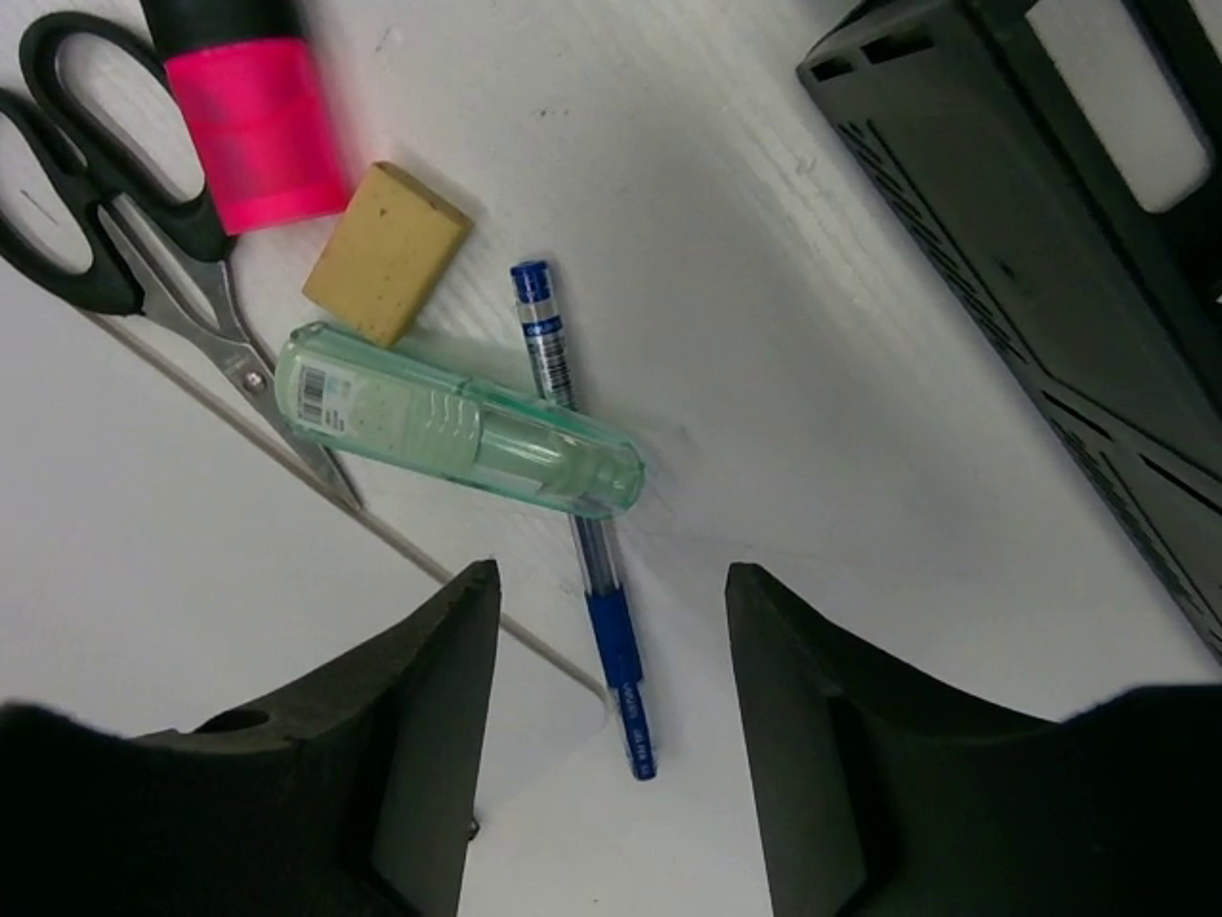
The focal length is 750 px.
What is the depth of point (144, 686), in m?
0.218
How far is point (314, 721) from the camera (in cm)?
7.4
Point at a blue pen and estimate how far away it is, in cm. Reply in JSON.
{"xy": [608, 618], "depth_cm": 19.4}
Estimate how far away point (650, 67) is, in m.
0.149
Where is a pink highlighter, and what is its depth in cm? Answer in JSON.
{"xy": [239, 85], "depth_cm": 13.9}
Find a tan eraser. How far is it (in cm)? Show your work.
Position in the image: (390, 253)
Edge pixels: (341, 322), (427, 187)
Size in the image = sqrt((427 - 341)^2 + (322 - 187)^2) = 160 px
Actual size ≈ 3.4 cm
Depth = focal length * actual size / size in the image = 750 * 3.4 / 160 = 15.9 cm
